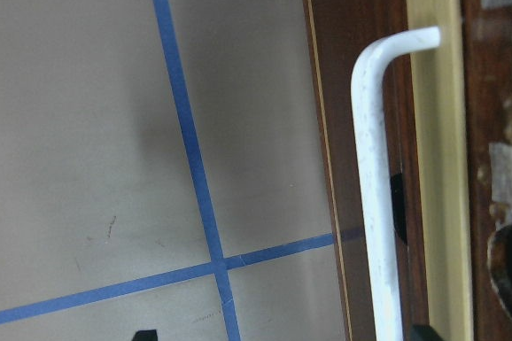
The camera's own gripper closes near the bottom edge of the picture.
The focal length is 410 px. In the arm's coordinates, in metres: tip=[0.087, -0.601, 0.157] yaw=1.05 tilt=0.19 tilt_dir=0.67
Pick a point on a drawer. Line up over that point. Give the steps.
Drawer: at (330, 151)
Going straight down, the gripper lands at: (228, 227)
Offset right in the image: about 0.074 m
Offset up in the image: about 0.056 m
Image right, in the arm's axes = (cos(yaw), sin(yaw)) = (cos(1.05), sin(1.05)) = (0.498, 0.867)
Image up, in the arm's axes = (-sin(yaw), cos(yaw)) = (-0.867, 0.498)
Move = offset right * image right + offset up * image up = 0.074 * (0.498, 0.867) + 0.056 * (-0.867, 0.498) = (-0.012, 0.092) m
Target = tip + move = (0.087, -0.601) + (-0.012, 0.092) = (0.075, -0.509) m
Length of the move = sqrt((-0.012)^2 + 0.092^2) = 0.093 m
Lined up to begin with (within 0.02 m)? 0.093 >= 0.02, so no
